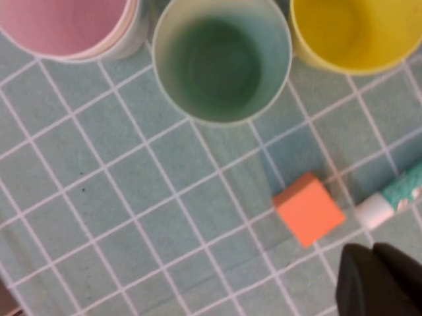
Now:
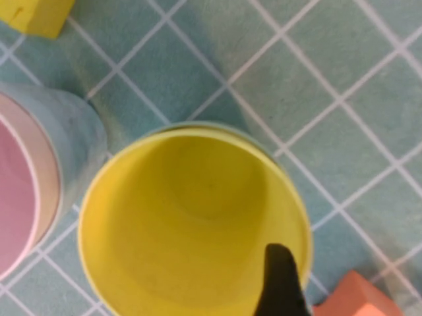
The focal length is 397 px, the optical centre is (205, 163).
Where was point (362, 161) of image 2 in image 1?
[331, 88]
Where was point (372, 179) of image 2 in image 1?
[336, 104]
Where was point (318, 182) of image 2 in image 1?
[297, 98]
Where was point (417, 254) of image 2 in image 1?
[357, 169]
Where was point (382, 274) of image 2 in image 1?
[329, 180]
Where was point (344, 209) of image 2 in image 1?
[311, 123]
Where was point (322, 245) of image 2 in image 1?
[289, 149]
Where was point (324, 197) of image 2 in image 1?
[299, 111]
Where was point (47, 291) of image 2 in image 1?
[67, 148]
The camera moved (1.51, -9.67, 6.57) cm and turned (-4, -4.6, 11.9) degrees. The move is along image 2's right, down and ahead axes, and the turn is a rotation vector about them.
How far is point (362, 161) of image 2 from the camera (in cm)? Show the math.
In image 1: (331, 88)
Lens distortion: small
With the camera's turn undone = (331, 88) rotated by (4, 4.6, -11.9) degrees = (347, 27)
Disparity in y = 27 - 161 = -134 px
Pixels from centre = 27 - 163 = -136 px
Depth = (focal length * move down - pixels from centre * move ahead) / disparity = (397 * (-9.67) - (-136) * 6.57) / (-134) = (-3838.99 - (-893.52)) / (-134) = -2945.47 / (-134) = 22.0 cm
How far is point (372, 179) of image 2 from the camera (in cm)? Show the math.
In image 1: (336, 104)
Lens distortion: small
With the camera's turn undone = (336, 104) rotated by (4, 4.6, -11.9) degrees = (356, 43)
Disparity in y = 43 - 179 = -136 px
Pixels from centre = 43 - 163 = -120 px
Depth = (focal length * move down - pixels from centre * move ahead) / disparity = (397 * (-9.67) - (-120) * 6.57) / (-136) = (-3838.99 - (-788.4)) / (-136) = -3050.59 / (-136) = 22.4 cm
